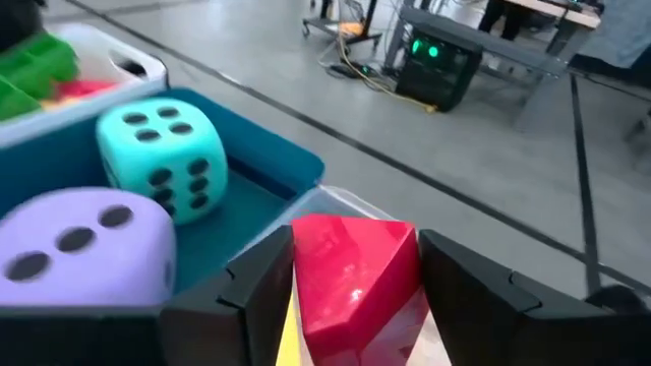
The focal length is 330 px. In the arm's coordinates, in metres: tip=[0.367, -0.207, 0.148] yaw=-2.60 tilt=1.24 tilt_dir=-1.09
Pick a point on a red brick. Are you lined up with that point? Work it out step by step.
Red brick: at (355, 275)
Spot straight below the gripper: (357, 240)
Offset right in the image ≈ -0.004 m
Offset up in the image ≈ -0.021 m
Image right, in the arm's axes = (cos(yaw), sin(yaw)) = (cos(-2.60), sin(-2.60)) = (-0.857, -0.516)
Image up, in the arm's axes = (-sin(yaw), cos(yaw)) = (0.516, -0.857)
Move = offset right × image right + offset up × image up = -0.004 × (-0.857, -0.516) + (-0.021) × (0.516, -0.857) = (-0.007, 0.020) m
Goal = tip + move = (0.367, -0.207) + (-0.007, 0.020) = (0.360, -0.187) m
Distance to move = √((-0.007)² + 0.020²) = 0.021 m
Lined up (within 0.02 m)? 0.021 ≥ 0.02, so no
